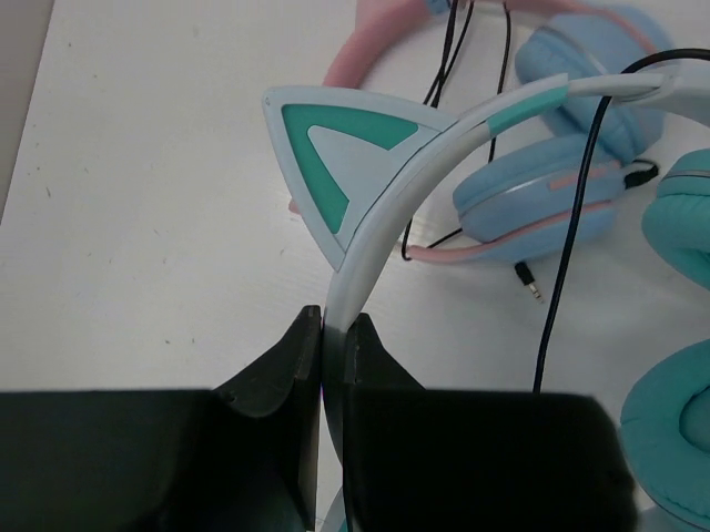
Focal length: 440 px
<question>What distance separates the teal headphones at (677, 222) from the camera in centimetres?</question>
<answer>13.7</answer>
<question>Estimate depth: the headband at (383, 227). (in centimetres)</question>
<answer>11.8</answer>
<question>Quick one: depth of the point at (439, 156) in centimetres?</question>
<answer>11.4</answer>
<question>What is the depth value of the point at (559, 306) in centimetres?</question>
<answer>28.4</answer>
